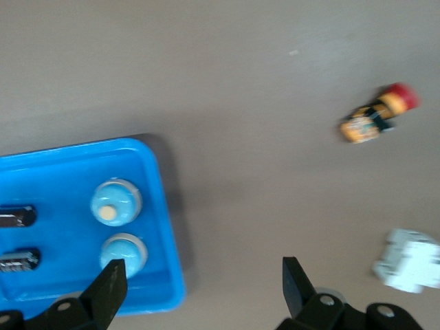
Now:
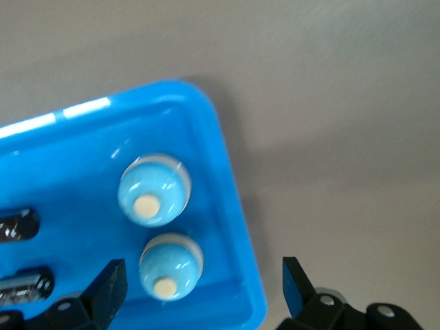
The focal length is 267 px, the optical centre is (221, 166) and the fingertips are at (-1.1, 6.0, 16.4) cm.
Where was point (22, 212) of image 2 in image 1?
[25, 208]
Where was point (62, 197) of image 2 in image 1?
[54, 201]
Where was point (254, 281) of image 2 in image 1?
[178, 274]
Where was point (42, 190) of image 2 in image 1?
[41, 194]
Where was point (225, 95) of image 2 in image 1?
[167, 147]
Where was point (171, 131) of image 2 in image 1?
[131, 166]
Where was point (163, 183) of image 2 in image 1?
[120, 199]
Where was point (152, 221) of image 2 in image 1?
[112, 223]
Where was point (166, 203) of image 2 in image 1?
[121, 212]
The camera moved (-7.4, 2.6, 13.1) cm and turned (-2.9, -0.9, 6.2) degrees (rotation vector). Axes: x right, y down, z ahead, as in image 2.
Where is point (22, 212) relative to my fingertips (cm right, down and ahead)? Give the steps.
Match in image 1: (25, 208)
Lens distortion: small, but the parallax is too slight for a reliable depth
Depth ~ 25.8 cm
Right of the camera ~ -19.5 cm
Down from the camera ~ 4.5 cm
From the fingertips = (right, down, depth) - fingertips = (-19.5, 4.5, 25.8) - (-1.1, 6.0, 16.4) = (-18.4, -1.5, 9.4) cm
Would closing now pinch that exact spot? no
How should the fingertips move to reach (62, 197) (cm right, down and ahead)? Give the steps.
Match in image 1: (54, 201)
Lens distortion: small
Corrected for the turn = (54, 201) rotated by (2.9, 0.9, -6.2) degrees = (65, 204)
Shift in y = 204 - 197 = 7 px, too small to triangulate
Depth ~ 26.2 cm
Right of the camera ~ -15.8 cm
Down from the camera ~ 3.1 cm
From the fingertips = (right, down, depth) - fingertips = (-15.8, 3.1, 26.2) - (-1.1, 6.0, 16.4) = (-14.7, -2.9, 9.8) cm
Would closing now pinch that exact spot? no
